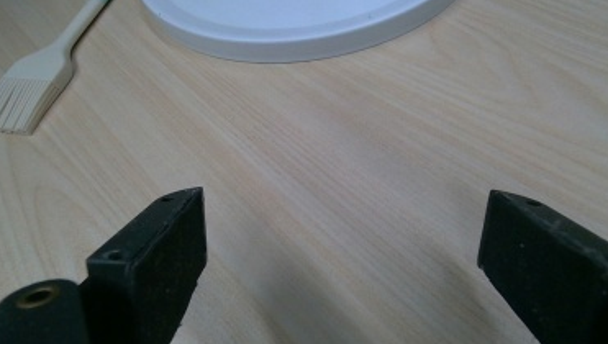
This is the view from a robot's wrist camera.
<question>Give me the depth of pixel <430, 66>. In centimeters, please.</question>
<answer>15.9 cm</answer>
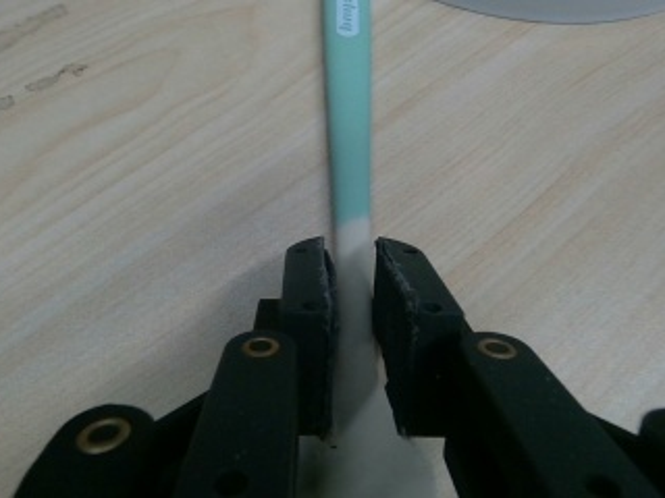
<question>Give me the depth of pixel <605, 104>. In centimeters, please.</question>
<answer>14.7 cm</answer>
